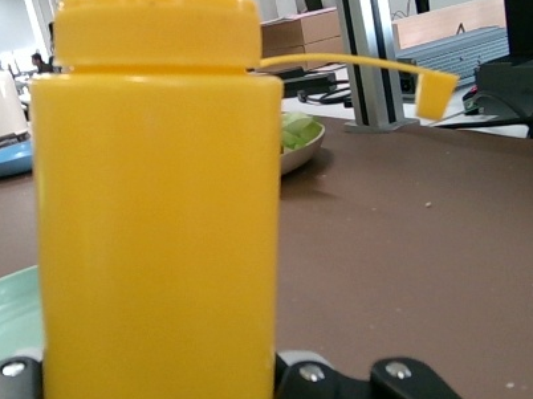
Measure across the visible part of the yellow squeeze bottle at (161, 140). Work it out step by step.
True size ~ 4.2 cm
Edge pixels: (35, 140), (279, 140)
Size in pixels = 279 - 35 = 244 px
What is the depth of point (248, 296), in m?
0.087
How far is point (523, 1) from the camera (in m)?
0.499
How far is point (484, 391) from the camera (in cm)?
18.0
